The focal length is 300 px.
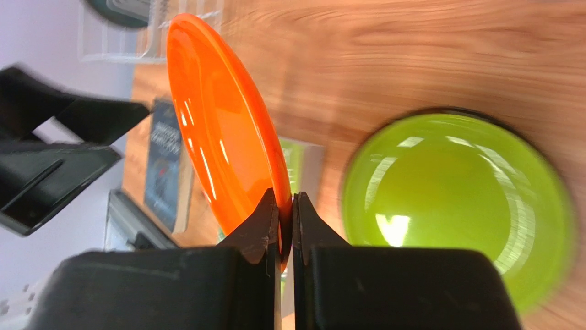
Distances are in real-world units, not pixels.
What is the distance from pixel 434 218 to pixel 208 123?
0.186m

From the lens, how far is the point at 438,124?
8.44 inches

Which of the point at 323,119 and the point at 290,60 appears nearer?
the point at 323,119

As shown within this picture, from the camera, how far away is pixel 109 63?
0.679 meters

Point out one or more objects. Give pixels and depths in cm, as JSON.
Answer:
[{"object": "green plate", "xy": [453, 206], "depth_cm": 21.9}, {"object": "orange plate", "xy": [219, 138], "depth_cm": 20.6}]

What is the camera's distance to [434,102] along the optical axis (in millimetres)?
238

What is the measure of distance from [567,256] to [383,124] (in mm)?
152

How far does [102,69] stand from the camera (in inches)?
26.54

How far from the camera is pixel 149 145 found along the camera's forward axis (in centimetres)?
56.2

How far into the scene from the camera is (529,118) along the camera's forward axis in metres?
0.197

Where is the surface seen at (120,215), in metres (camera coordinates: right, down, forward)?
(-0.410, 0.125, 0.711)

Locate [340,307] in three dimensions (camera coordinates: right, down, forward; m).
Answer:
(0.005, 0.015, 0.031)

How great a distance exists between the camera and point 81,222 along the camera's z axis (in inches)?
29.51

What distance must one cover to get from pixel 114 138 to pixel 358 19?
0.268m

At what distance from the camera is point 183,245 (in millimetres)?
514

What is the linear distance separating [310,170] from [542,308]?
0.203 metres

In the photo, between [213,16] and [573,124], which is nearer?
[573,124]

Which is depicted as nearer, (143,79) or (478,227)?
(478,227)
